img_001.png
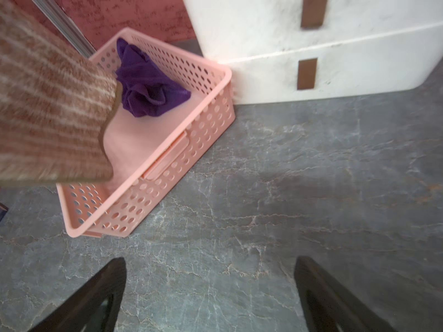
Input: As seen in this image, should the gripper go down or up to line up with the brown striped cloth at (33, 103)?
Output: Up.
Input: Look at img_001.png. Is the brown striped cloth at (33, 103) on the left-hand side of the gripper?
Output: Yes.
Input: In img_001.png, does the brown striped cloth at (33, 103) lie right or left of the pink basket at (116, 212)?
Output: Left.
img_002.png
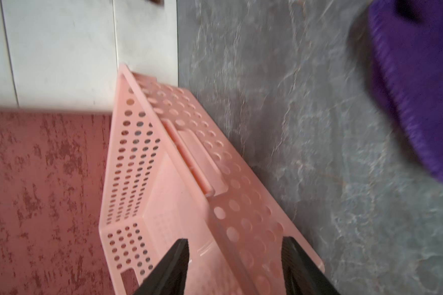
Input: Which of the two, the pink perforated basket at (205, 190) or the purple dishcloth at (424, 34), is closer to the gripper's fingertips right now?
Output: The pink perforated basket.
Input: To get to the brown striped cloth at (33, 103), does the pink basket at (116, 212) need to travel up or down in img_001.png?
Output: Up.
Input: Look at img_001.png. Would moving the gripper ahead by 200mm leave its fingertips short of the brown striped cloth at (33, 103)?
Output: No.
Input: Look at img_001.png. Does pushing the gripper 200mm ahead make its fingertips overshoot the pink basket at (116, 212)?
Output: Yes.
